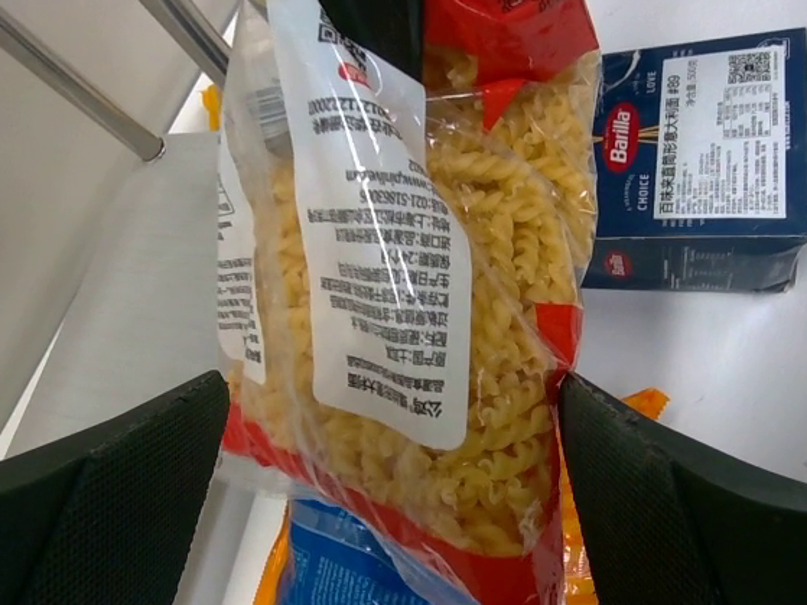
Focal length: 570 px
How far left or right should I steer the arm to line up with the thin silver shelf leg near (51, 71)? A rough figure will do.
28 centimetres to the left, more or less.
camera to the thin silver shelf leg near (51, 71) distance pls
A rough figure will do.
About 43 centimetres from the camera.
